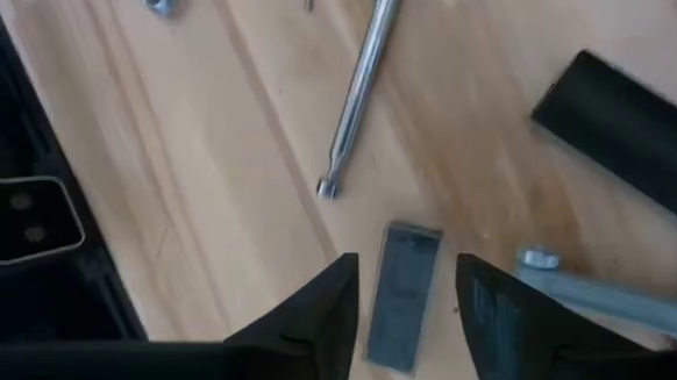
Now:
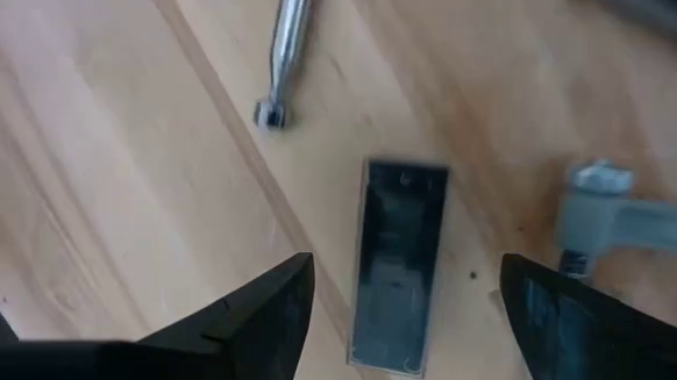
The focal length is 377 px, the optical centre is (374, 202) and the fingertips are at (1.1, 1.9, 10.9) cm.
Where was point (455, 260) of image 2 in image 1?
[442, 299]
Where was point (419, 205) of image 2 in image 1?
[419, 258]
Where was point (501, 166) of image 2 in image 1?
[479, 239]
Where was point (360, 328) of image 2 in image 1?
[372, 338]
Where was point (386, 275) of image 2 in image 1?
[393, 303]
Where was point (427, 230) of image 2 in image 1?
[423, 275]
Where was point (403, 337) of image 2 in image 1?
[401, 346]
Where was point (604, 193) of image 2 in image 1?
[539, 268]
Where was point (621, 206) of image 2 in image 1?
[551, 278]
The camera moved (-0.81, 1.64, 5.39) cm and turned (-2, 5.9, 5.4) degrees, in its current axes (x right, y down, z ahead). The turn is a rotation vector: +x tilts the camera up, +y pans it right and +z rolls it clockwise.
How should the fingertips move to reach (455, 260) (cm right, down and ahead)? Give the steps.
In image 1: (442, 299)
Lens distortion: small
Corrected for the turn = (442, 299) rotated by (2, -5.9, -5.4) degrees = (410, 279)
Parallax in x = 410 - 455 = -45 px
Pixels from centre = 410 - 374 = 36 px
Depth = (focal length × move right - pixels from centre × move ahead) / parallax = (377 × (-0.81) - 36 × 5.39) / (-45) = (-305.37 - 194.04) / (-45) = -499.41 / (-45) = 11.1 cm
Right of the camera = (x - centre x) × depth / focal length = (455 - 374) × 11.1 / 377 = 2.4 cm
Down from the camera = (y - centre y) × depth / focal length = (260 - 202) × 11.1 / 377 = 1.7 cm
Offset = (right, down, depth) - fingertips = (2.4, 1.7, 11.1) - (1.1, 1.9, 10.9) = (1.3, -0.2, 0.2) cm
Is that point where the fingertips would close? yes
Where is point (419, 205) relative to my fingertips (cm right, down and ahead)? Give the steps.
In image 1: (419, 258)
Lens distortion: small
Corrected for the turn = (419, 258) rotated by (2, -5.9, -5.4) degrees = (384, 242)
Parallax in y = 242 - 205 = 37 px
Pixels from centre = 242 - 202 = 40 px
Depth = (focal length × move down - pixels from centre × move ahead) / parallax = (377 × 1.64 - 40 × 5.39) / 37 = (618.28 - 215.6) / 37 = 402.68 / 37 = 10.9 cm
Right of the camera = (x - centre x) × depth / focal length = (419 - 374) × 10.9 / 377 = 1.3 cm
Down from the camera = (y - centre y) × depth / focal length = (205 - 202) × 10.9 / 377 = 0.1 cm
Offset = (right, down, depth) - fingertips = (1.3, 0.1, 10.9) - (1.1, 1.9, 10.9) = (0.2, -1.8, 0.0) cm
Is that point where the fingertips would close? maybe
